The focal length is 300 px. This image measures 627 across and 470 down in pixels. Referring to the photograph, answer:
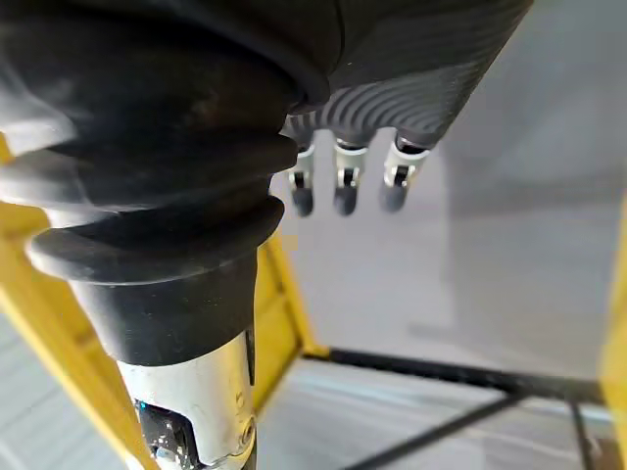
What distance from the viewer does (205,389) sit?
0.080m

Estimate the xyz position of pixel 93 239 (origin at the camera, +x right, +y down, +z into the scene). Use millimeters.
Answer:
(-40, -1, 55)

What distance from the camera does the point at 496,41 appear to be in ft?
0.216

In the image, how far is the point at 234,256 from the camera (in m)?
0.064

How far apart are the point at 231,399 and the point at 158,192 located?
66mm

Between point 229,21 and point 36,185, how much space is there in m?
0.040

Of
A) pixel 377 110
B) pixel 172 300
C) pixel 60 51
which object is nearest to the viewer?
pixel 60 51

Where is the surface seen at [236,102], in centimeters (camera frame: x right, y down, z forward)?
(-1.2, -2.6, 5.3)

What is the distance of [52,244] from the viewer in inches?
2.21

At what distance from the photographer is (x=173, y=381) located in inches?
2.98

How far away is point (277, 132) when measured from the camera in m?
0.067

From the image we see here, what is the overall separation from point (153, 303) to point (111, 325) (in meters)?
0.013

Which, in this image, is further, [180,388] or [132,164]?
[180,388]

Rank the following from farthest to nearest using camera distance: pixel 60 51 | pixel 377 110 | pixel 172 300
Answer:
1. pixel 377 110
2. pixel 172 300
3. pixel 60 51

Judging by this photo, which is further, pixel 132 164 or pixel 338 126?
pixel 338 126

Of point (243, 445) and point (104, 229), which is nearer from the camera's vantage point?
point (104, 229)

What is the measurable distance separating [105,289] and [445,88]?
3.81 inches

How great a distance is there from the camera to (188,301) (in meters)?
0.067

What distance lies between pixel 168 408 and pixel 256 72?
0.085m

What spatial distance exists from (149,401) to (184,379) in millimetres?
13

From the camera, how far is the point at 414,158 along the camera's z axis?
0.147 metres

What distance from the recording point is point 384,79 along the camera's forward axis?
7.1 centimetres

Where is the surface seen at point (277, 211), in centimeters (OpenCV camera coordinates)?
(-0.7, -0.9, 7.4)
